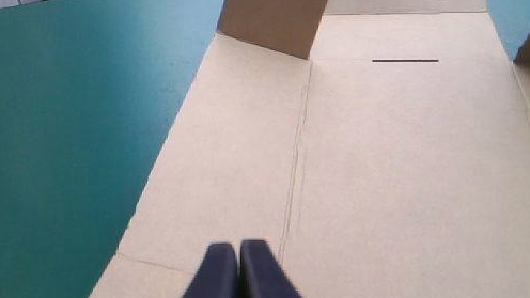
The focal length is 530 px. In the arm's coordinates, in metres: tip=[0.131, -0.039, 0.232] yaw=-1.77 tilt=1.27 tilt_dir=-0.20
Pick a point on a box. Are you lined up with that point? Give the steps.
Box: pixel (395, 179)
Spot straight below the gripper: below the image
Error right in the image: about 0.105 m
Error up in the image: about 0.175 m
Image right, in the arm's axes = (cos(yaw), sin(yaw)) = (cos(-1.77), sin(-1.77)) = (-0.198, -0.980)
Image up, in the arm's axes = (-sin(yaw), cos(yaw)) = (0.980, -0.198)
Move = error right * image right + error up * image up = 0.105 * (-0.198, -0.980) + 0.175 * (0.980, -0.198) = (0.151, -0.138) m
New position = tip + move = (0.131, -0.039) + (0.151, -0.138) = (0.282, -0.177) m
Distance to move = sqrt(0.151^2 + (-0.138)^2) = 0.205 m
Lined up (within 0.02 m)? 0.205 >= 0.02, so no
